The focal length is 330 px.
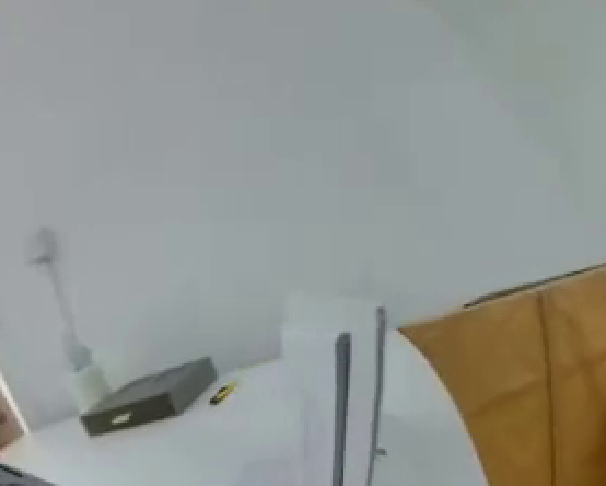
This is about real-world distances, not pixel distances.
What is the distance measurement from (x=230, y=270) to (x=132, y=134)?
0.438 metres

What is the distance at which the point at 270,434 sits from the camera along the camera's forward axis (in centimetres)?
33.9

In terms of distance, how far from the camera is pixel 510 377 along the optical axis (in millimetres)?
683

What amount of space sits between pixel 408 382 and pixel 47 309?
1001 mm

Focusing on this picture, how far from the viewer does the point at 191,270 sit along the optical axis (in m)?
0.811

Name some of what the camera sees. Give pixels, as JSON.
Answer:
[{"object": "lifted pages", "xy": [344, 460]}]

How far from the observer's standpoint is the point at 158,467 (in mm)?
329

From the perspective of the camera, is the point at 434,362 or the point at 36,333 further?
the point at 36,333

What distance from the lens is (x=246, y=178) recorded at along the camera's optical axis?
2.666 ft

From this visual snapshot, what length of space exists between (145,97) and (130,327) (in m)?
0.594

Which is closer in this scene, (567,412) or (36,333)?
(567,412)

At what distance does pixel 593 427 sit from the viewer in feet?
2.149

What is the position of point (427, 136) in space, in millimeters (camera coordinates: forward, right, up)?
(801, 293, 267)

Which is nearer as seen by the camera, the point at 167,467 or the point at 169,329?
the point at 167,467

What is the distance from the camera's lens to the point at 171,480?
0.291m

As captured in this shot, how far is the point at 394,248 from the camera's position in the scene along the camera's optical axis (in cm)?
78.8

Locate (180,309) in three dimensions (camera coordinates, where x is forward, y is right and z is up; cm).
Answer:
(80.9, -31.4, -15.7)

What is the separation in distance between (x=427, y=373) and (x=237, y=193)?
0.603 meters
